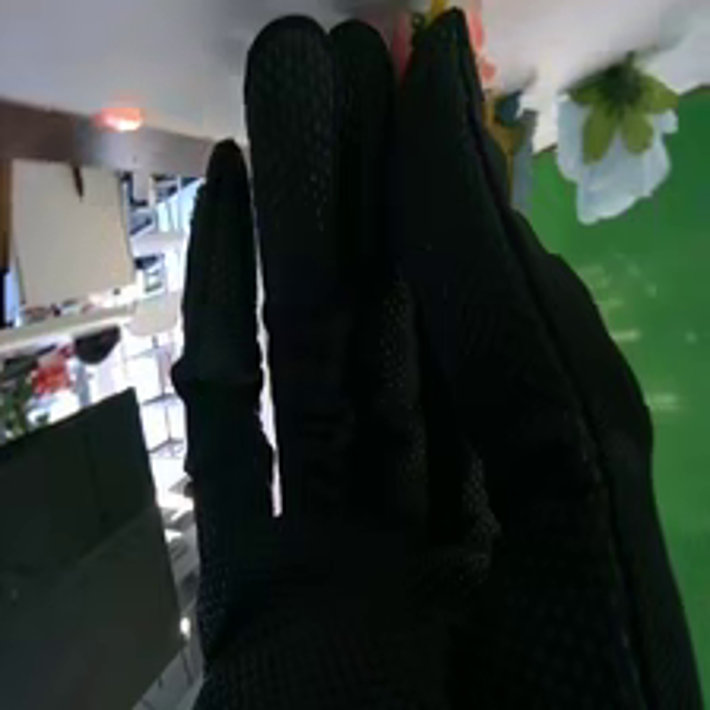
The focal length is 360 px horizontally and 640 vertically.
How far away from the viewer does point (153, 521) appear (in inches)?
30.59

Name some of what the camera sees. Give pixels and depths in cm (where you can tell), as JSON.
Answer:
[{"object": "orange-and-pink flower", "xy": [480, 30]}, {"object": "pale flower", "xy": [610, 160], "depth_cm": 16.4}]

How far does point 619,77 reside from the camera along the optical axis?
0.166 metres

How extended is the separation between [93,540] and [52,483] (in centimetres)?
9.2

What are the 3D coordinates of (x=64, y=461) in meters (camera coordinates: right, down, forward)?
(-0.530, 0.111, 0.641)

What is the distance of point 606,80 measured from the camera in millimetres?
169

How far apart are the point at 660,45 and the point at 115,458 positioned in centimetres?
86.2

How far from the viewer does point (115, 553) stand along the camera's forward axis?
2.302ft

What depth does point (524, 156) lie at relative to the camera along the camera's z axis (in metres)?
0.164

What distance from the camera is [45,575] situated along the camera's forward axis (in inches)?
23.60

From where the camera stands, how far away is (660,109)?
6.10 inches

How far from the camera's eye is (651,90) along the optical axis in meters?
0.157

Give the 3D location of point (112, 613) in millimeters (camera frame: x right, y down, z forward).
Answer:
(-475, 284, 686)

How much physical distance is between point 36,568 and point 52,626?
0.202 feet

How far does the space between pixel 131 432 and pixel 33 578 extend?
0.208 m
